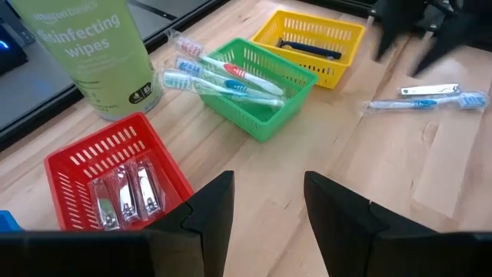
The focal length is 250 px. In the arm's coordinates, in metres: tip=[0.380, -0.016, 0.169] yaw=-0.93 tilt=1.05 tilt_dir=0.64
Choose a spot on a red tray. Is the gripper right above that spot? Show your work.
Red tray: at (128, 139)
Where the gripper would land: (257, 274)
Gap right in the image ≈ -0.160 m
Gap up in the image ≈ 0.144 m
Image right, in the arm's axes = (cos(yaw), sin(yaw)) = (cos(-0.93), sin(-0.93)) = (0.598, -0.802)
Image up, in the arm's axes = (-sin(yaw), cos(yaw)) = (0.802, 0.598)
Move = gap right · image right + gap up · image up = -0.160 · (0.598, -0.802) + 0.144 · (0.802, 0.598) = (0.020, 0.214) m
New position = tip + move = (0.380, -0.016) + (0.020, 0.214) = (0.400, 0.198) m
Distance to move = √(0.020² + 0.214²) = 0.215 m
Lined up (within 0.02 m)? 0.215 ≥ 0.02, so no
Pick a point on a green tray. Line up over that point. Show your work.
Green tray: at (294, 77)
Where the gripper would land: (257, 274)
Gap right in the image ≈ 0.055 m
Gap up in the image ≈ 0.239 m
Image right, in the arm's axes = (cos(yaw), sin(yaw)) = (cos(-0.93), sin(-0.93)) = (0.598, -0.802)
Image up, in the arm's axes = (-sin(yaw), cos(yaw)) = (0.802, 0.598)
Move = gap right · image right + gap up · image up = 0.055 · (0.598, -0.802) + 0.239 · (0.802, 0.598) = (0.225, 0.099) m
New position = tip + move = (0.380, -0.016) + (0.225, 0.099) = (0.605, 0.083) m
Distance to move = √(0.225² + 0.099²) = 0.246 m
Lined up already (within 0.02 m)? 0.246 ≥ 0.02, so no
